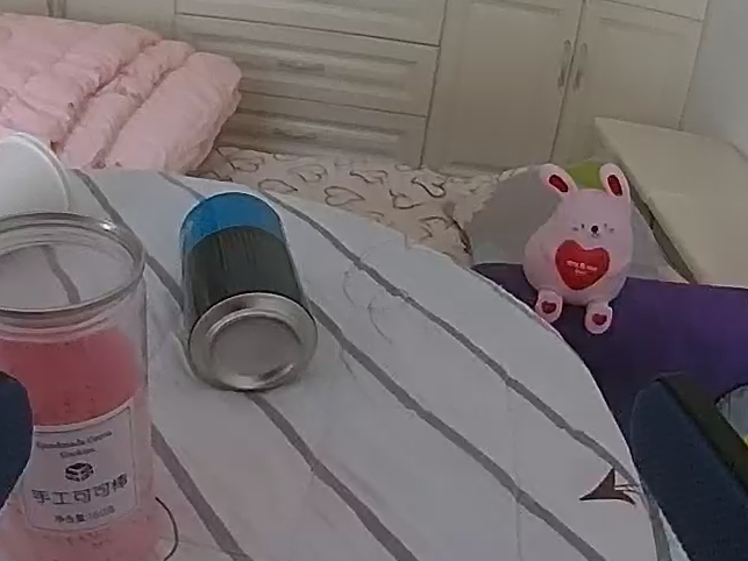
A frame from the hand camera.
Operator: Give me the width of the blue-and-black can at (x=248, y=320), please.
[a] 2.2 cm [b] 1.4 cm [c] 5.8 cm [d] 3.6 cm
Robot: [c] 5.8 cm
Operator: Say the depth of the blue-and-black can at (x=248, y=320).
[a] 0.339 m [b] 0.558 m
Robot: [a] 0.339 m
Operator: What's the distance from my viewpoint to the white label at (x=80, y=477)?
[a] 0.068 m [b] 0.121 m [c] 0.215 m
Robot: [c] 0.215 m
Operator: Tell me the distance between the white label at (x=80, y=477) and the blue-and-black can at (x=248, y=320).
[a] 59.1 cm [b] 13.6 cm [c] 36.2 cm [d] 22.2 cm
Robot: [b] 13.6 cm
